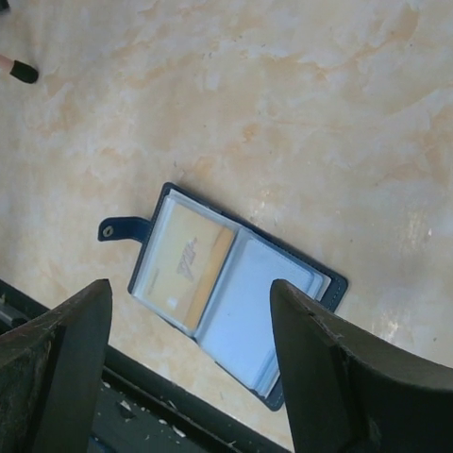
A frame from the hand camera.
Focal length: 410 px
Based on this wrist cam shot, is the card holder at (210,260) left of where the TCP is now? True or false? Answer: false
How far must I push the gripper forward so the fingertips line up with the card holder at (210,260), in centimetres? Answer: 9.6 centimetres forward.
